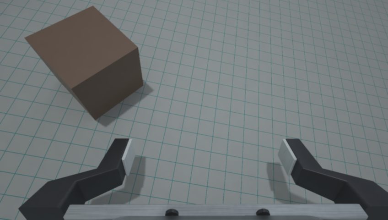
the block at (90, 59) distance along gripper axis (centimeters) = 2.7
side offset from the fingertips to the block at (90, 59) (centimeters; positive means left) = +7.0
